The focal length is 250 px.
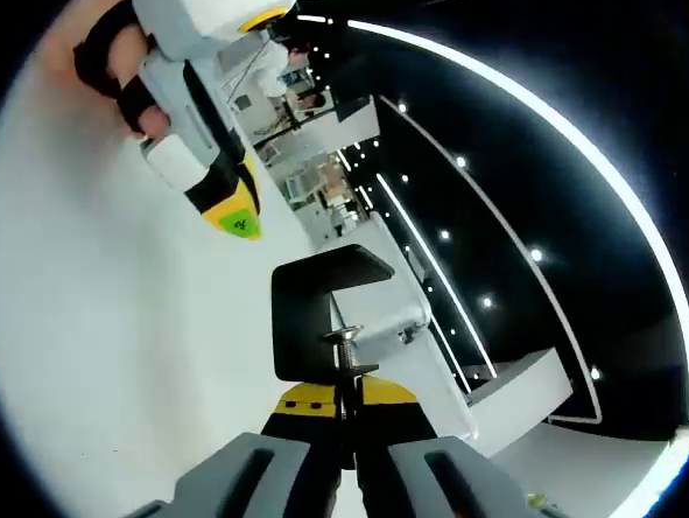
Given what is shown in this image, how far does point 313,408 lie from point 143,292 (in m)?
0.124

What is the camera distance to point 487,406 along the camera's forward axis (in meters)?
1.980

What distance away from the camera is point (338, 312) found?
845mm

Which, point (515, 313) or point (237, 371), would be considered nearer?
point (237, 371)

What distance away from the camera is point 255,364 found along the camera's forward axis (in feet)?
0.684

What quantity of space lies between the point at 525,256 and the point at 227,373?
3.075 meters

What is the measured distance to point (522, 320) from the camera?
2.947 meters

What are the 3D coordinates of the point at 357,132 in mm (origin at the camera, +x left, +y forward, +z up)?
(-239, 4499, 2544)

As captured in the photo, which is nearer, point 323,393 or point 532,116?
point 323,393

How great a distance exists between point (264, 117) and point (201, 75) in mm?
1944

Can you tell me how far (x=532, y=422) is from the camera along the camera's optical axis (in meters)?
1.734

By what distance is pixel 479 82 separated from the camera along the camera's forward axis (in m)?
2.005

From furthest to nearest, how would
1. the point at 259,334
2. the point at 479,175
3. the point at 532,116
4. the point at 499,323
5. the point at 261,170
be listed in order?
the point at 499,323, the point at 479,175, the point at 532,116, the point at 261,170, the point at 259,334

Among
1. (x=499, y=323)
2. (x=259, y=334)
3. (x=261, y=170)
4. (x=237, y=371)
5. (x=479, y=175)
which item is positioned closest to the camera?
(x=237, y=371)

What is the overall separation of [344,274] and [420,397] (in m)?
0.688

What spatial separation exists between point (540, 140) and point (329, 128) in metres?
3.592

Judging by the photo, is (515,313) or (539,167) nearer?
(539,167)

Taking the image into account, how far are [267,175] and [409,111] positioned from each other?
3.971 meters

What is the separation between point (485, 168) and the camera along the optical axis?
271.2cm

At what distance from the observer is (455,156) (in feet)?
10.078

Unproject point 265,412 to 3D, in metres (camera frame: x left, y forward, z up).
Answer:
(0.070, 0.177, -0.133)

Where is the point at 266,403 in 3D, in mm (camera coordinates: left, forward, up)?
(72, 188, -130)

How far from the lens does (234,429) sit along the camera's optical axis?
0.130 meters
